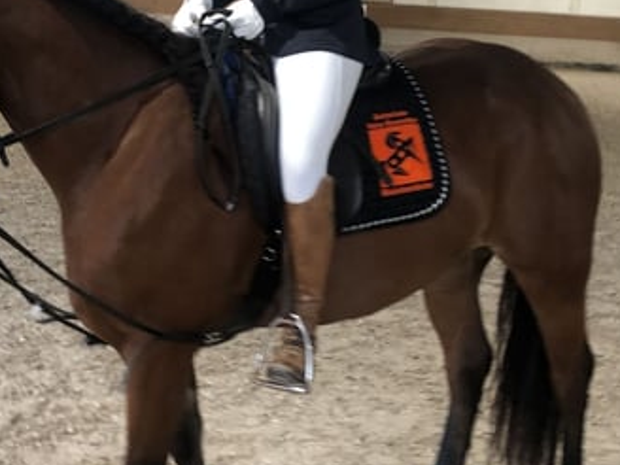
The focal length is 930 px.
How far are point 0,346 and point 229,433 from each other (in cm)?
123

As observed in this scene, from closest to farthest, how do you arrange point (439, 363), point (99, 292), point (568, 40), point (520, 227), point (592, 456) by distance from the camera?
point (99, 292) < point (520, 227) < point (592, 456) < point (439, 363) < point (568, 40)

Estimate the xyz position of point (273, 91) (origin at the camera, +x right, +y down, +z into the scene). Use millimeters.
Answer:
(-90, -340, 2223)

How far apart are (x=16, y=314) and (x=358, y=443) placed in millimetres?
1900

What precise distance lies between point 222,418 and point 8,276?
5.21ft

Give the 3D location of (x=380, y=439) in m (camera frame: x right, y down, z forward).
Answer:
(0.24, 0.74, 3.54)

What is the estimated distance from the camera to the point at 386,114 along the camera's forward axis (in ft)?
8.23

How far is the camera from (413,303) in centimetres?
525

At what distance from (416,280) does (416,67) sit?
0.65 m

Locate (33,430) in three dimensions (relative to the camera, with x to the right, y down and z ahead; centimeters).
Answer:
(-98, 70, 329)

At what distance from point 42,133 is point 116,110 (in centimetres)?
18

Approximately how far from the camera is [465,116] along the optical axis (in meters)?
2.74

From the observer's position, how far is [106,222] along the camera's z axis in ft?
6.80

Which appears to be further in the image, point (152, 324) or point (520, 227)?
point (520, 227)

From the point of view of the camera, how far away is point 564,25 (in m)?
25.5

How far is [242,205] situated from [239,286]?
207mm

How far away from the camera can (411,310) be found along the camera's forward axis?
5.15m

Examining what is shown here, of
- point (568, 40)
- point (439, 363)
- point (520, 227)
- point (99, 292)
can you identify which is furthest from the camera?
point (568, 40)

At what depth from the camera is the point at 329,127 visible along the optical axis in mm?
2205

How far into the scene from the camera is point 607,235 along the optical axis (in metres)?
6.95

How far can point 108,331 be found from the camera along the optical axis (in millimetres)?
2189

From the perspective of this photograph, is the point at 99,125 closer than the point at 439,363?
Yes

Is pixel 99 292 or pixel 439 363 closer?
pixel 99 292
